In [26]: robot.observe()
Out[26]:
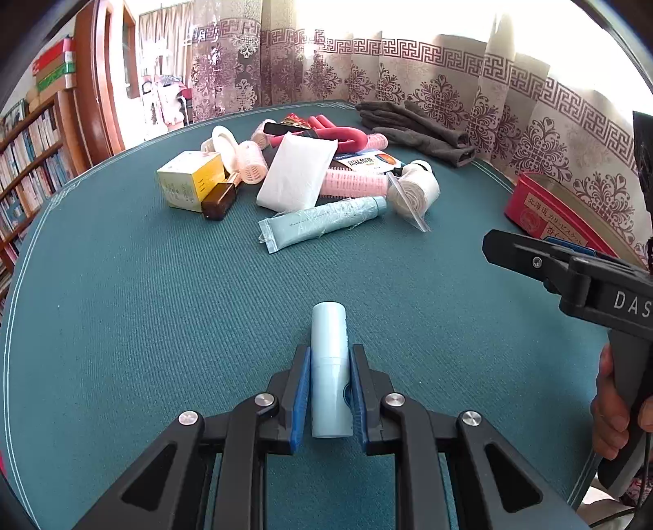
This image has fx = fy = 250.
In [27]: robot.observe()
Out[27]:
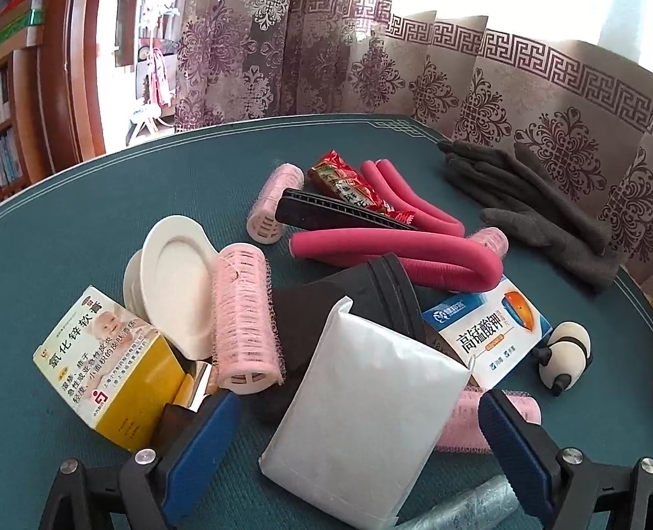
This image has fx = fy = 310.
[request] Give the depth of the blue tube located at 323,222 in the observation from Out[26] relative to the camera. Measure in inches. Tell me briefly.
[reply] Maybe 7.4 inches.
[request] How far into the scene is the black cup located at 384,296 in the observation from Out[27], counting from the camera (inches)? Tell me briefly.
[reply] About 4.7 inches.
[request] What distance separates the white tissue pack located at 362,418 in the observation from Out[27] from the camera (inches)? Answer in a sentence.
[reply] It's 3.5 inches away.
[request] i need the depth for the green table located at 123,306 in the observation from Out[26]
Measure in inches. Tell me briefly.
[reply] Close to 5.4 inches.
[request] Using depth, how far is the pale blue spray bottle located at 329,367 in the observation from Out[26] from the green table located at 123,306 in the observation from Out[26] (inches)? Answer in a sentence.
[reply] That's roughly 6.2 inches.
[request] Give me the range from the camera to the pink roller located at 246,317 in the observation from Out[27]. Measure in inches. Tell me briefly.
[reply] 4.8 inches, roughly.
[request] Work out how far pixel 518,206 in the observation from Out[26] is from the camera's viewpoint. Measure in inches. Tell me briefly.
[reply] 9.0 inches or so.
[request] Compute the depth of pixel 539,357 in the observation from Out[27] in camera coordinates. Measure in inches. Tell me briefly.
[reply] Roughly 5.4 inches from the viewpoint.
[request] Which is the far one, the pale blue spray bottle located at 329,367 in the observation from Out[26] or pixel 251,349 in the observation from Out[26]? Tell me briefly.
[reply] Pixel 251,349 in the observation from Out[26], I'd say.
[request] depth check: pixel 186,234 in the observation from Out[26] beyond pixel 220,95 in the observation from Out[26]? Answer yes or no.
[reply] No.
